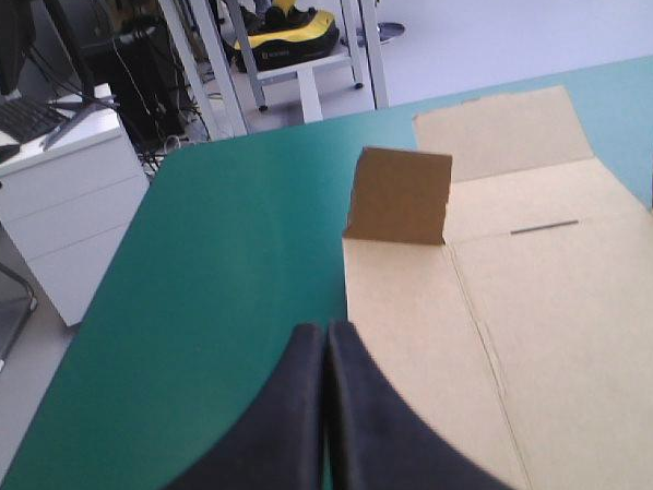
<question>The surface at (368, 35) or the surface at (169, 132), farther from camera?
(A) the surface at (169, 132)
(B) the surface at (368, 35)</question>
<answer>A</answer>
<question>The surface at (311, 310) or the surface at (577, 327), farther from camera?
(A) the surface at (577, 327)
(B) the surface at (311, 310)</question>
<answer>B</answer>
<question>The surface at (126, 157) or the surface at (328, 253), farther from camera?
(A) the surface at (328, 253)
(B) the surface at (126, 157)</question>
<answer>B</answer>
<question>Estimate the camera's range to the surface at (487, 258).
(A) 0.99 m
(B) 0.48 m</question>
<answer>B</answer>
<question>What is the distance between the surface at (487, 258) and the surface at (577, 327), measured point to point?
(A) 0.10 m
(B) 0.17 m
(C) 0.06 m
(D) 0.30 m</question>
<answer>A</answer>
